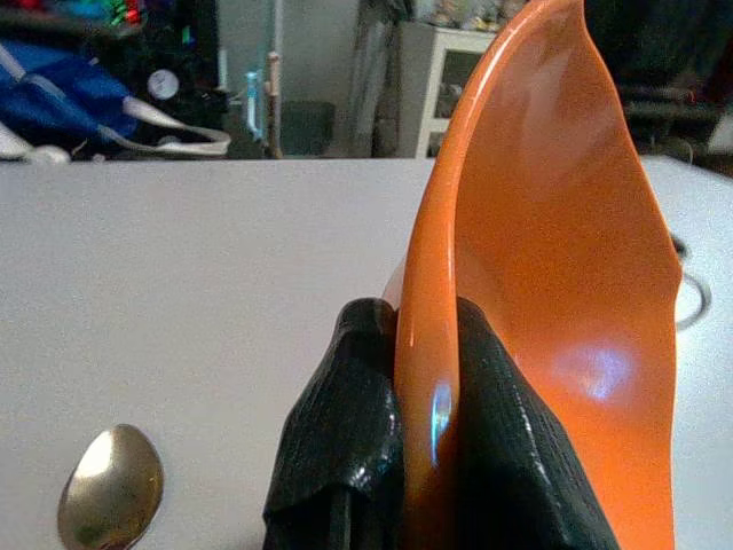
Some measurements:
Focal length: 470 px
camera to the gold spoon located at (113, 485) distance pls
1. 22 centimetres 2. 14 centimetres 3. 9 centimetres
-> 1
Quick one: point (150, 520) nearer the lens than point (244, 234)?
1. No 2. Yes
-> 2
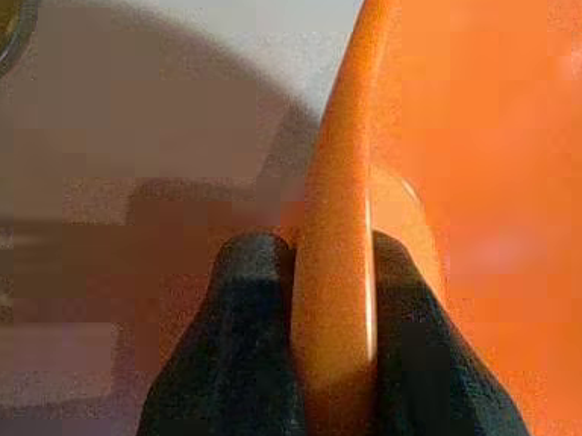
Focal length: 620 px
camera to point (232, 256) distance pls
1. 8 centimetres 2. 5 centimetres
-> 1
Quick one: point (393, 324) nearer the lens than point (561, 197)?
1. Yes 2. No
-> 1
